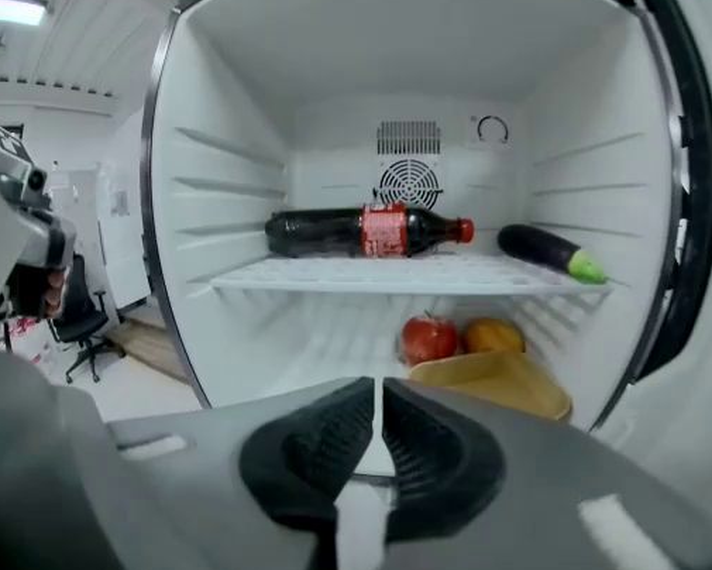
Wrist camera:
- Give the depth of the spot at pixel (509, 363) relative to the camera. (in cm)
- 23.9 centimetres.
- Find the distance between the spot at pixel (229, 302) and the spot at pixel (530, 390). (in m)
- 0.358 metres.
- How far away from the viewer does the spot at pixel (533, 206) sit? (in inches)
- 8.5 inches.
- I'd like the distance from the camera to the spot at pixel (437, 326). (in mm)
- 282 millimetres.
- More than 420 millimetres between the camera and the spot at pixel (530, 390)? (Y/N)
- N.
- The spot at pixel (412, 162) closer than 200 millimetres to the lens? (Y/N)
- N.
